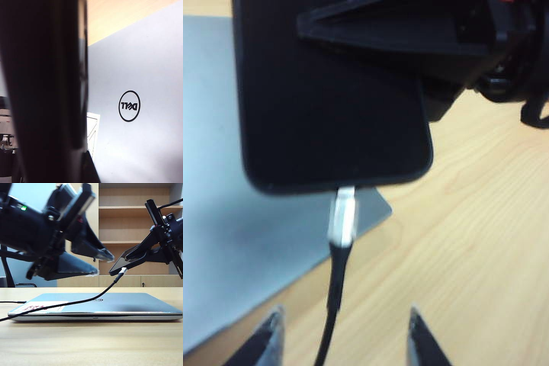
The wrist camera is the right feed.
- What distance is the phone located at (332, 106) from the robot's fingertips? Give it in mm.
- The gap between the jaw tips and the phone located at (332, 106) is about 87 mm.
